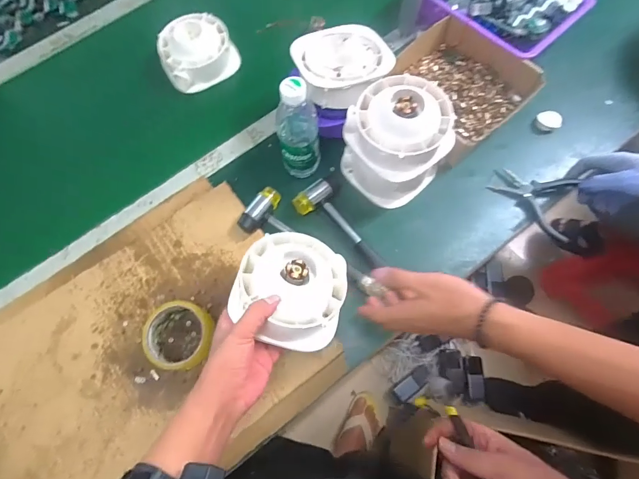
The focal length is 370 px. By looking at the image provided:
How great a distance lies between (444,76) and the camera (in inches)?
26.25

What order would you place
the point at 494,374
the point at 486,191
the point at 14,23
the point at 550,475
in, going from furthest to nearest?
1. the point at 494,374
2. the point at 14,23
3. the point at 486,191
4. the point at 550,475

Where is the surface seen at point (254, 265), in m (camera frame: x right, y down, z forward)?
(-0.079, 0.032, 0.453)

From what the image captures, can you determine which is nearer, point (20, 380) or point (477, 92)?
point (20, 380)

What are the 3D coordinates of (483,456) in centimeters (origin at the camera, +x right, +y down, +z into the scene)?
(16.6, 22.1, 38.5)

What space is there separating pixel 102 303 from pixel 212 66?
17.94 inches

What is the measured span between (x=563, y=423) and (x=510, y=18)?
0.977 metres

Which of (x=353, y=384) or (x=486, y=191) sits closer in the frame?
(x=486, y=191)

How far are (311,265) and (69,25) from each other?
2.504 ft

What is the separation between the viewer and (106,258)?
58.7 centimetres

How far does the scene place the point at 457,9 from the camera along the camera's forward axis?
677mm

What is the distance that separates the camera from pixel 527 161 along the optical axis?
2.204ft

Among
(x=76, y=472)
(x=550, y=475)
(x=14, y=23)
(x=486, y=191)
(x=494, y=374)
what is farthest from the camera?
(x=494, y=374)

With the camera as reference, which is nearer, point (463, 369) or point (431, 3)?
point (431, 3)

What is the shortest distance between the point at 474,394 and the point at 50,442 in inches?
41.92

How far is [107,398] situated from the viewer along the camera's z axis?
0.522m

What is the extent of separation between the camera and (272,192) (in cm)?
60.2

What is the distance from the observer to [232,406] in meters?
0.367

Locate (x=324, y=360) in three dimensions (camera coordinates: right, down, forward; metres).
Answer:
(0.006, 0.166, 0.512)

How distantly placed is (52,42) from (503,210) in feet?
3.052

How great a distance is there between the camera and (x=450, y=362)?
46.29 inches

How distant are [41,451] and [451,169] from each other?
2.404 feet

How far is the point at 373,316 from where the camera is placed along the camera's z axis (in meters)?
0.455
